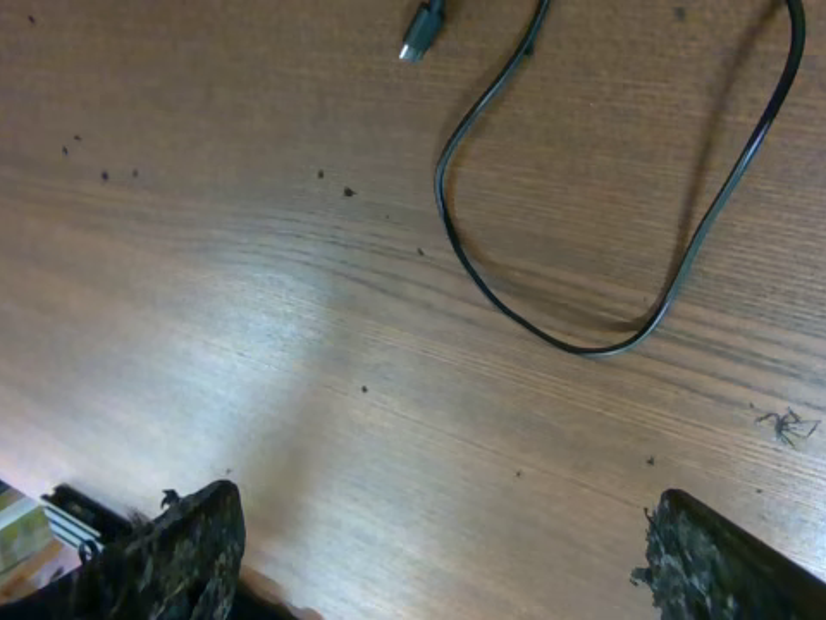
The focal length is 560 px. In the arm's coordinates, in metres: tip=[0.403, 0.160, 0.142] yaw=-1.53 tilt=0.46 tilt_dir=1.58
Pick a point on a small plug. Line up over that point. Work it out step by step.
Small plug: at (425, 26)
Spot straight below the gripper: (627, 260)
Error right in the image ≈ -0.085 m
Error up in the image ≈ 0.083 m
Image right, in the arm's axes = (cos(yaw), sin(yaw)) = (cos(-1.53), sin(-1.53)) = (0.041, -0.999)
Image up, in the arm's axes = (-sin(yaw), cos(yaw)) = (0.999, 0.041)
Move = error right * image right + error up * image up = -0.085 * (0.041, -0.999) + 0.083 * (0.999, 0.041) = (0.079, 0.088) m
Goal = tip + move = (0.403, 0.160) + (0.079, 0.088) = (0.482, 0.248) m
Distance to move = sqrt(0.079^2 + 0.088^2) = 0.118 m
Already lined up (within 0.02 m)? 0.118 >= 0.02, so no
